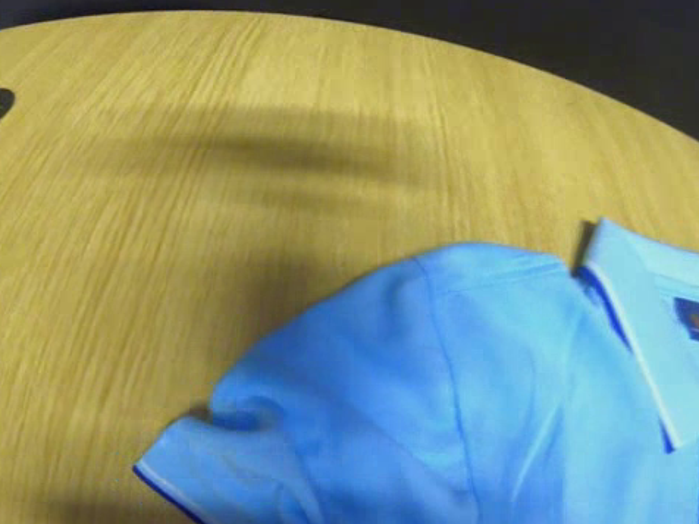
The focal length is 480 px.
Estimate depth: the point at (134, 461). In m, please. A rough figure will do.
Relative to the camera, the point at (134, 461) sits at a depth of 0.12 m.
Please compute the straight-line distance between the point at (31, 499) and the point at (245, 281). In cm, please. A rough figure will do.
Straight-line distance, the point at (31, 499) to the point at (245, 281): 12 cm.
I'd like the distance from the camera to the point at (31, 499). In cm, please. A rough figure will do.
The z-distance from the camera to the point at (31, 499) is 11 cm.
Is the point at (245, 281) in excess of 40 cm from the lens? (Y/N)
N
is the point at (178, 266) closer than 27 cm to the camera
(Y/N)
Y
